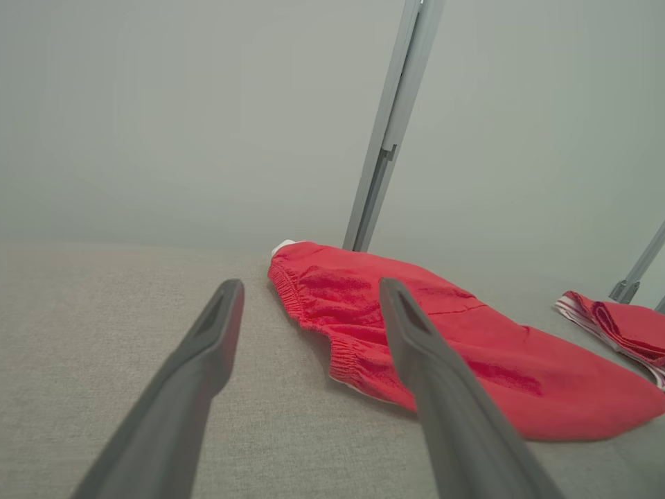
Q: Is distance camera to pixel (352, 316) smaller than 5 inches?
A: no
Q: Please compute the straight-line distance between pixel (402, 131) and pixel (574, 382). Round it. Tell me briefly.
A: Around 22 inches, point to point.
Q: I'm checking: pixel (427, 403) further than 1.9 inches from the camera?
A: yes
Q: depth from camera for pixel (19, 360)
Round it. Tell me briefly.
A: I'd estimate 8 inches.
Q: Determine the distance from pixel (273, 278) to pixel (19, 360). Round it. Tell me briefly.
A: approx 8 inches
Q: Now find how far pixel (130, 362) is from pixel (352, 316). Round it. Tell me briefly.
A: Just about 7 inches.
Q: Is pixel (130, 362) at less than 5.5 inches from the camera?
A: no
Q: In this picture, how far from the camera is pixel (273, 278)? Round it. Tell me briefly.
A: It's roughly 13 inches from the lens.
